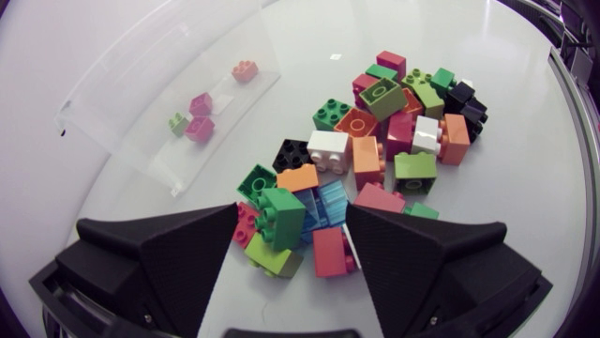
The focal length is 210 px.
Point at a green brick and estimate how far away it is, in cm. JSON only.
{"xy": [279, 221], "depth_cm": 12.2}
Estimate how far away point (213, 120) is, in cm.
24.2
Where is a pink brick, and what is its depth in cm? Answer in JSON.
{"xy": [199, 130], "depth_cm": 22.8}
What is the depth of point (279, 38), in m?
0.408
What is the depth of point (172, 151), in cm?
20.8
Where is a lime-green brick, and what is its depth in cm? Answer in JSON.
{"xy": [384, 98], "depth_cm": 15.4}
